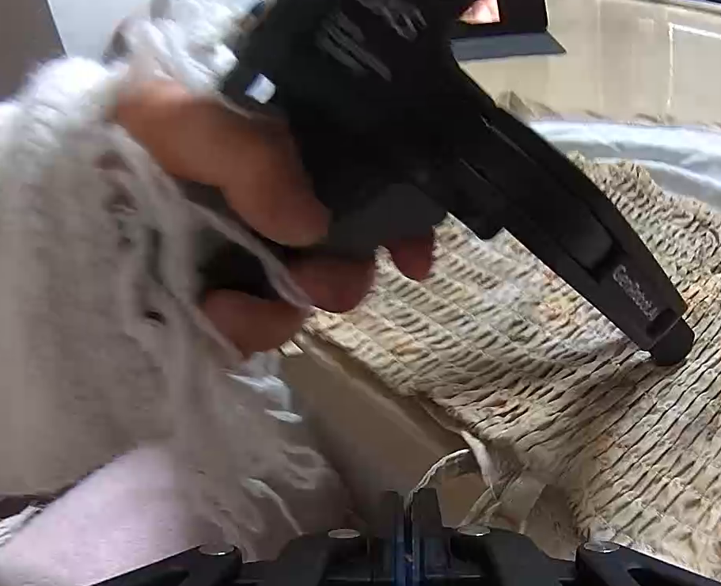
How much depth separates the spot at column 696, row 372 from the point at column 512, row 17? In cm, please. Number only.
43.3
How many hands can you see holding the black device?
One hand.
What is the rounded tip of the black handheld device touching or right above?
It is on or just above the crinkled beige fabric.
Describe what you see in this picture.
A hand with a fluffy white sleeve holds a black gripper-like device over crinkled beige fabric, with dark gripper parts along the bottom edge.
Camera distance of the spot at column 445, row 398? In cm, please. Number only.
21.6
Find the distance between the spot at column 579, row 529 and the camera. In cm, please. Number only.
16.4
Which one is more in the foreground, the spot at column 257, row 266 or the spot at column 590, row 20?
spot at column 257, row 266
